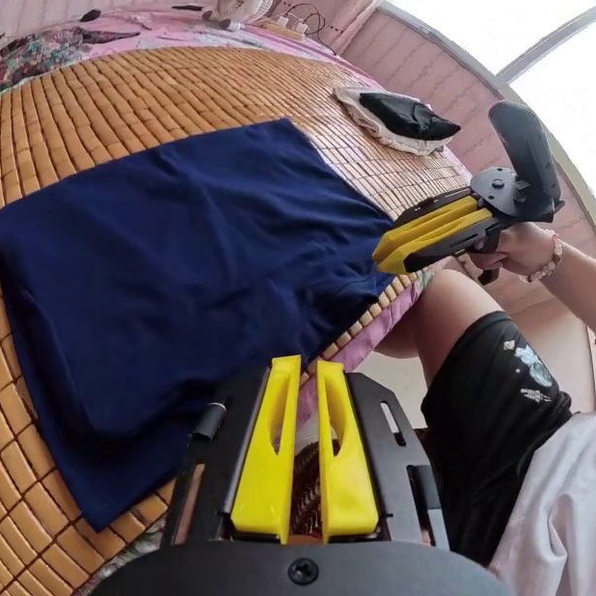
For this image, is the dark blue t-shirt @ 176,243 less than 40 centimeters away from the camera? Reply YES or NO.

YES

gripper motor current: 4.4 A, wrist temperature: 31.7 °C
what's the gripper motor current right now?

4.4 A

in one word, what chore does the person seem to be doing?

folding

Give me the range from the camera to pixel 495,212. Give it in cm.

I'd say 19.0 centimeters.

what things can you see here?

a dark blue piece of clothing on a bamboo mat, a black and a pale folded cloth, two grippers with yellow fingers, and a person's arm and leg.

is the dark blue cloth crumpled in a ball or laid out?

laid out mostly flat

